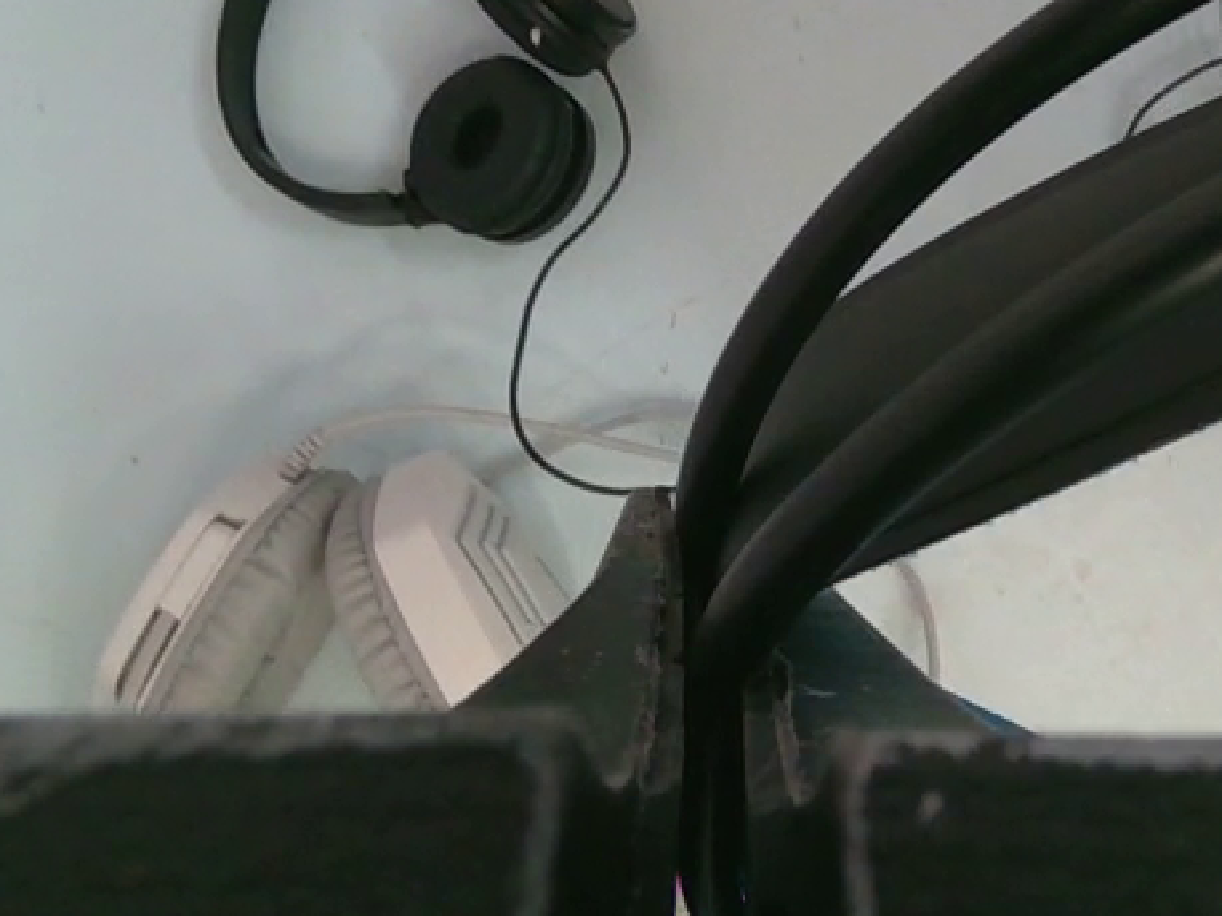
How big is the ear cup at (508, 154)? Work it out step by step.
Actual size ≈ 7.1 cm
Edges: (421, 111), (580, 191)
Apparent size = √((580 − 421)² + (191 − 111)²) = 178 px
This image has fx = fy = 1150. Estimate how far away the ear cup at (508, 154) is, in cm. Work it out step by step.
Distance from the camera = focal length × actual size / apparent size = 1150 × 7.1 / 178 = 45.9 cm
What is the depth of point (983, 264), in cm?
10.9
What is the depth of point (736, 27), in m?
0.463
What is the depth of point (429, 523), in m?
0.354
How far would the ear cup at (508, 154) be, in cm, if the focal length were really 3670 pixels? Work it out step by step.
Distance from the camera = focal length × actual size / apparent size = 3670 × 7.1 / 178 = 146.4 cm
